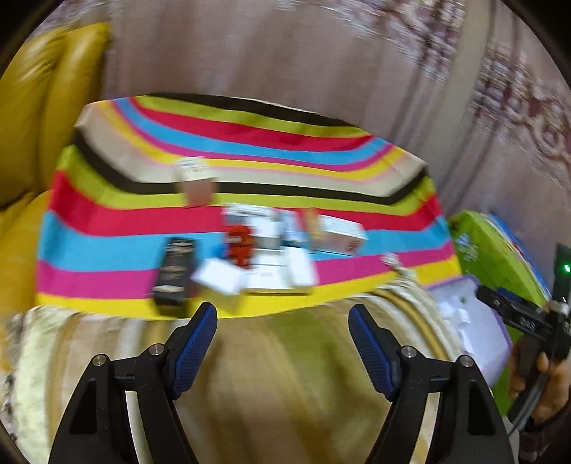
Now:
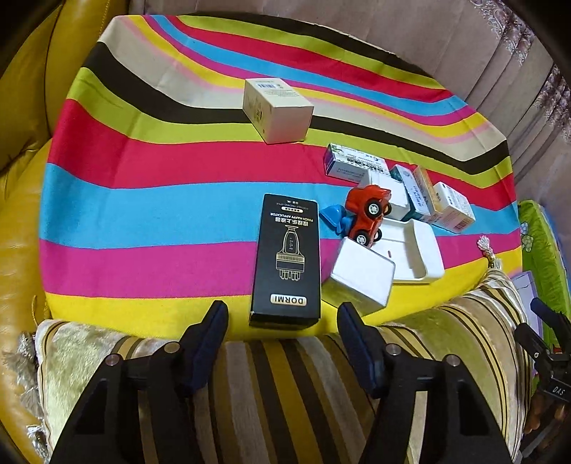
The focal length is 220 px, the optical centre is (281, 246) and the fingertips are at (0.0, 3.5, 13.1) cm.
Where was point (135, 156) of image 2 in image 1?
[101, 215]
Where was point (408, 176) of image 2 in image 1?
[290, 216]
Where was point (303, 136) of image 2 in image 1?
[209, 200]
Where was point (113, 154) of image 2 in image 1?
[87, 212]
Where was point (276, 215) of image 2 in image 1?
[168, 247]
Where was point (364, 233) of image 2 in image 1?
[233, 257]
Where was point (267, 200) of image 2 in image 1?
[168, 240]
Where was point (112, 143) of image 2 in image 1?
[87, 205]
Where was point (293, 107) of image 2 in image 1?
[199, 180]
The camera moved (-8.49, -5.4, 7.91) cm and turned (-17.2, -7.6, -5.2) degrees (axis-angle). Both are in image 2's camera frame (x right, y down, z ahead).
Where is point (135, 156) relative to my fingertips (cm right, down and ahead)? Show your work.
Same point in image 1: (101, 215)
Lens distortion: too large to triangulate
Depth: about 17.9 cm
Right of the camera: about -15.3 cm
Down from the camera: about -9.4 cm
Offset = (right, down, depth) - fingertips = (-15.3, -9.4, 17.9) - (0.0, 3.5, 13.1) = (-15.3, -12.9, 4.8) cm
If I closed now, would that point be between the fingertips? no
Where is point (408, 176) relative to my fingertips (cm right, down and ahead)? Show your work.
Same point in image 1: (290, 216)
Lens distortion: too large to triangulate
Depth: about 20.9 cm
Right of the camera: about 14.3 cm
Down from the camera: about -7.9 cm
Offset = (right, down, depth) - fingertips = (14.3, -7.9, 20.9) - (0.0, 3.5, 13.1) = (14.3, -11.4, 7.8) cm
If I closed now, would that point be between the fingertips? no
